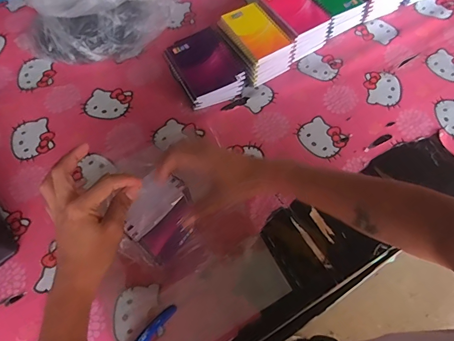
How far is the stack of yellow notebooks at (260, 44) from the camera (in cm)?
72.8
